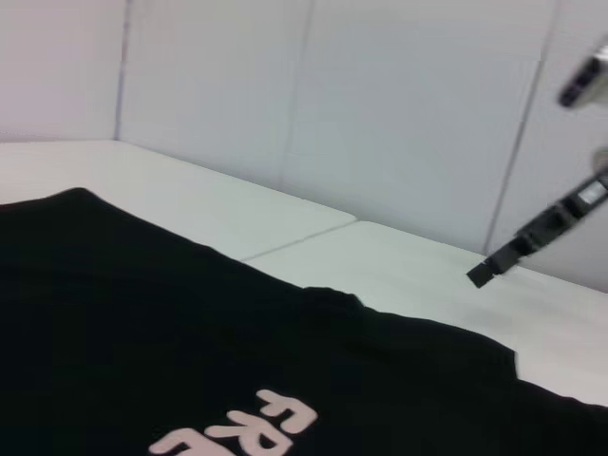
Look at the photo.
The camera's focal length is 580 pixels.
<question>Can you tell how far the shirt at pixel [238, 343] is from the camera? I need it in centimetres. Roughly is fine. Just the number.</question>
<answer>45</answer>
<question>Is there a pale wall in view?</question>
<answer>yes</answer>
